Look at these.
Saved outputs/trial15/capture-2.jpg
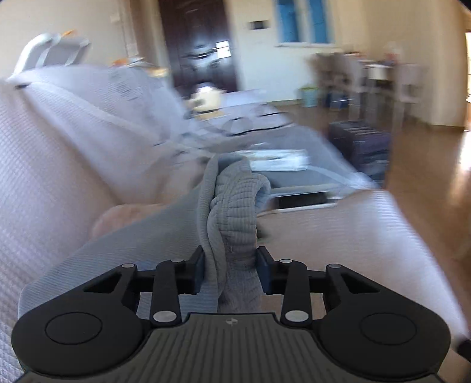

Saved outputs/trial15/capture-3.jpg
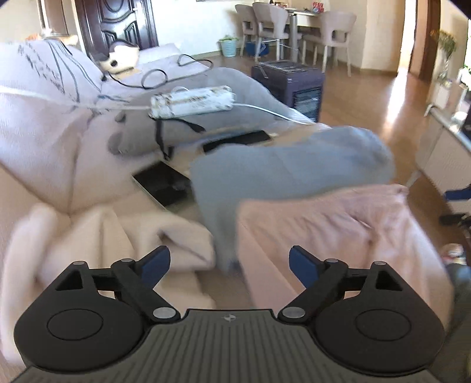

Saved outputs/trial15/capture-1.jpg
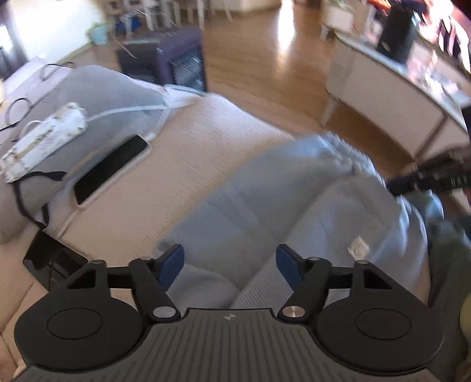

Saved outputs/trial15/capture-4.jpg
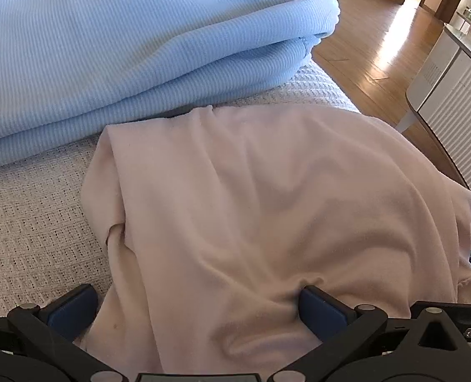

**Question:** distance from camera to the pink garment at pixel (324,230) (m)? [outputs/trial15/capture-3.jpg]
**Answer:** approximately 0.26 metres

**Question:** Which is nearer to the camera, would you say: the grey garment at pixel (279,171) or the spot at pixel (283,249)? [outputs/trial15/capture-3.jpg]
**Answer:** the spot at pixel (283,249)

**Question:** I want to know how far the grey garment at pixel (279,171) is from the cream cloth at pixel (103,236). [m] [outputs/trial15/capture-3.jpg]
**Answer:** approximately 0.24 metres

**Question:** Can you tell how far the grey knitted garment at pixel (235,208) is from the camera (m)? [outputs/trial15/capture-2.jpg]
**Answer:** approximately 0.13 metres

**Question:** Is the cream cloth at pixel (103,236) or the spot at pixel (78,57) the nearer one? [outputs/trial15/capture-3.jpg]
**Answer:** the cream cloth at pixel (103,236)

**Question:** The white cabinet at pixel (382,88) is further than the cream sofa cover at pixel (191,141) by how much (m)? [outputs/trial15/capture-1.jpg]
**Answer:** approximately 0.26 metres

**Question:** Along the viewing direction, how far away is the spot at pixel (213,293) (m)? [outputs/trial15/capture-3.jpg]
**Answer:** approximately 0.26 metres

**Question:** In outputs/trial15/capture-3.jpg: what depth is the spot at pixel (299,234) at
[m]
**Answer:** approximately 0.26 metres

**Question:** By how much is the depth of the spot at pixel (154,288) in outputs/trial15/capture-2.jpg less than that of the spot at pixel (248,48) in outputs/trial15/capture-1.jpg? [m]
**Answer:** 1.39 metres

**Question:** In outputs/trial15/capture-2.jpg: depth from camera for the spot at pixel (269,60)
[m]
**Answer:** approximately 3.19 metres

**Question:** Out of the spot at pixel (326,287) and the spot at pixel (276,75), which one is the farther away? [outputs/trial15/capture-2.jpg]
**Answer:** the spot at pixel (276,75)

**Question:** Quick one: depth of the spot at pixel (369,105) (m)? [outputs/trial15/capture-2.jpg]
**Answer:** approximately 2.30 metres

